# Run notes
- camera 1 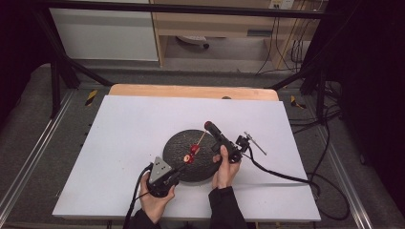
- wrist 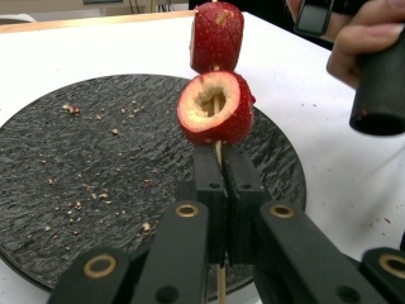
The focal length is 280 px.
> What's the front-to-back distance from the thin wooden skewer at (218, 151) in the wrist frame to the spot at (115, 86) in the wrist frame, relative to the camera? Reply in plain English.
Roughly 14.6 cm farther from the camera.
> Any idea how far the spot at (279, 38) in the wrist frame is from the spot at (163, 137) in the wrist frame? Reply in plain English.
Close to 35.1 cm.
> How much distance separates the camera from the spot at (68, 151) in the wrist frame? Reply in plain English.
It's roughly 18.7 cm from the lens.
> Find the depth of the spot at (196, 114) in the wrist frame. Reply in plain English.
About 10.1 cm.
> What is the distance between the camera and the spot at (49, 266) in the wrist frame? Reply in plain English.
About 12.1 cm.
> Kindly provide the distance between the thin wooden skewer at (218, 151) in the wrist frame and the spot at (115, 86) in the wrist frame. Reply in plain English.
Roughly 17.9 cm in a straight line.
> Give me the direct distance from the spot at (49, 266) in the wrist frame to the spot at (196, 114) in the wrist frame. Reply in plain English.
Straight line: 9.6 cm.
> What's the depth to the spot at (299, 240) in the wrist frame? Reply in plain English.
6.1 cm or so.
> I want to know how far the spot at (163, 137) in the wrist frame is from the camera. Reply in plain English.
21.9 cm from the camera.
